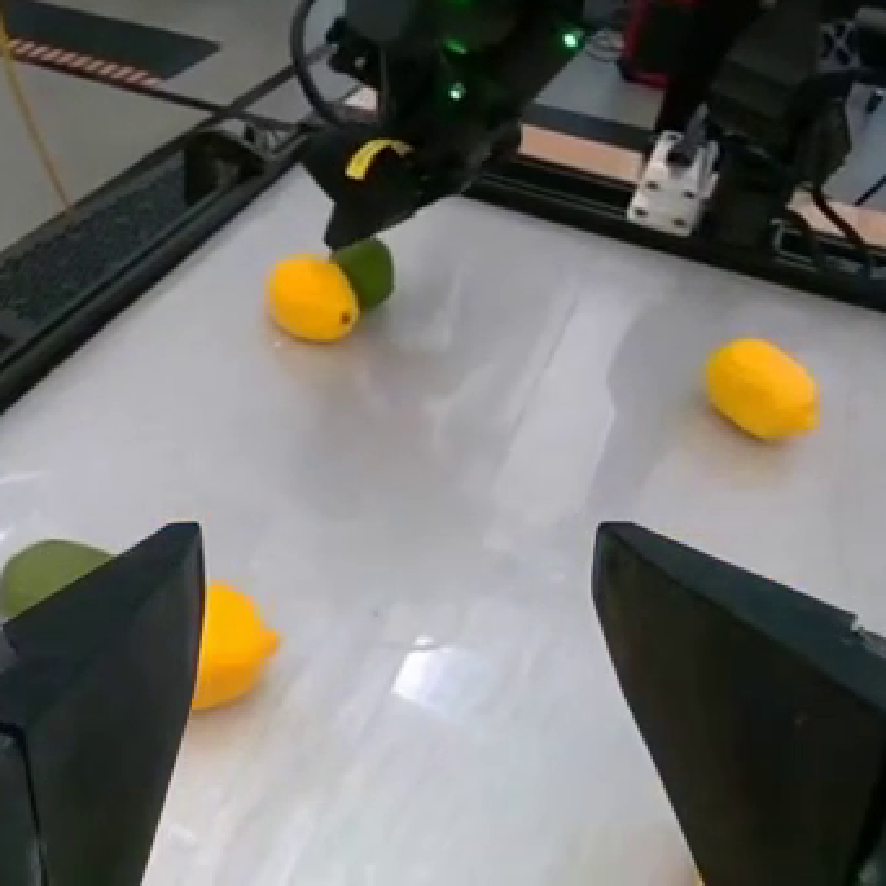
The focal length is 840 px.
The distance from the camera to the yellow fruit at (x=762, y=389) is 483 millimeters.
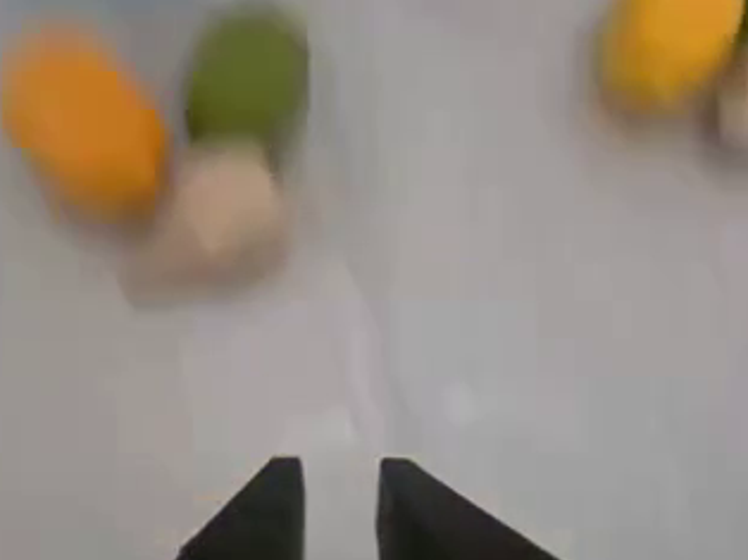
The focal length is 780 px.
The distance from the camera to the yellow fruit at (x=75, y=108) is 254 millimeters.
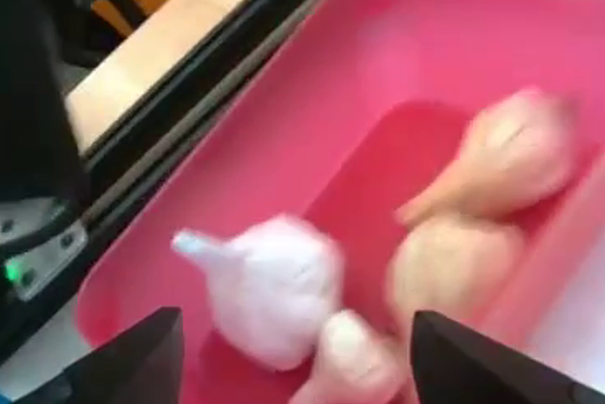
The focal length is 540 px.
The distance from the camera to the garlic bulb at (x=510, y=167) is 177 millimeters.
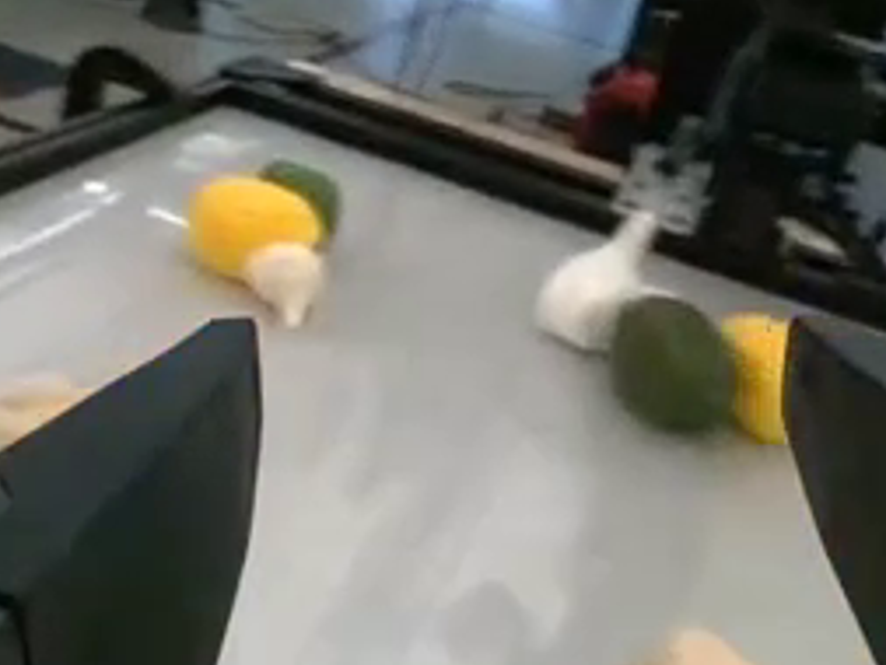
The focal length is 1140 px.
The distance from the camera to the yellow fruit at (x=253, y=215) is 538 millimeters.
